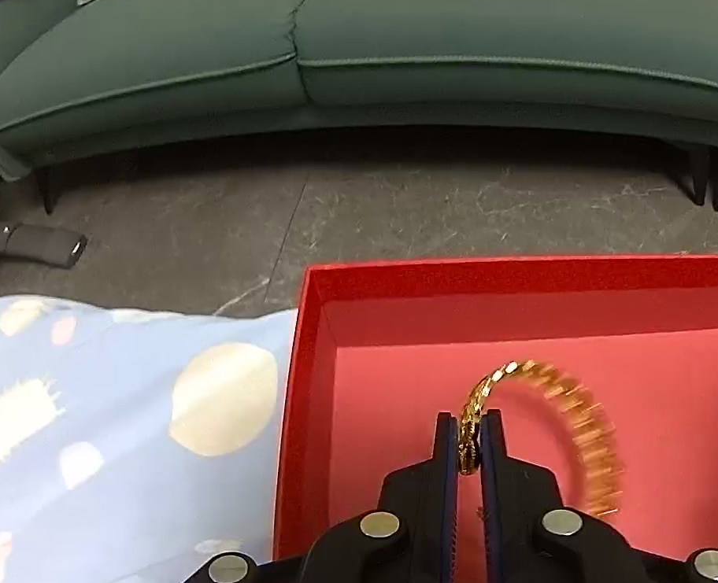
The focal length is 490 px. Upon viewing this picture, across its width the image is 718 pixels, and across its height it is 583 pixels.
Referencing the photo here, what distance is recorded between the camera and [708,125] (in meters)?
0.579

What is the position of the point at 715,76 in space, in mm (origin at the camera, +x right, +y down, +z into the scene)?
(468, -309, 490)

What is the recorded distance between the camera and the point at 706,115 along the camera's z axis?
0.544 meters

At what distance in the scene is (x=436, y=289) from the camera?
170 mm

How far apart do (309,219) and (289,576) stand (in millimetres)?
796

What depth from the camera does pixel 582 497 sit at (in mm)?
146

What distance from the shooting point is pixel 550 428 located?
0.166 meters

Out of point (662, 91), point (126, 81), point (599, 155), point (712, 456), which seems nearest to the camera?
point (712, 456)

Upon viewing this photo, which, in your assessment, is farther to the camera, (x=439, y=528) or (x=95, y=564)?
(x=95, y=564)

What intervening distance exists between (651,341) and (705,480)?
0.215 feet

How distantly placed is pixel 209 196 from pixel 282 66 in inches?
15.16

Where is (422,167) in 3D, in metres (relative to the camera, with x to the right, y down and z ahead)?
(0.115, -0.236, 0.901)

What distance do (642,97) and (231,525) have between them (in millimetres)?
670

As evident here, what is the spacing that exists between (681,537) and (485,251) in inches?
25.29

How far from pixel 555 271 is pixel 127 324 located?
20.1 cm

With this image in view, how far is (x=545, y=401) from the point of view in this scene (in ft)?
0.565

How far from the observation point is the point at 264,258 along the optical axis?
0.808 metres

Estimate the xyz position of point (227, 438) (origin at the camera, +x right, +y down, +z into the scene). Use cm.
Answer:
(-5.4, 5.7, 18.4)

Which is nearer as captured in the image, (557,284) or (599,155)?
(557,284)

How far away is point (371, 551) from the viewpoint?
0.072m

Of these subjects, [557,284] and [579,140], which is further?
[579,140]

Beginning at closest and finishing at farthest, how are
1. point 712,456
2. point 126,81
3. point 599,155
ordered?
point 712,456, point 126,81, point 599,155

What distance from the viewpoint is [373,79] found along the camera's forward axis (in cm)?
61.3
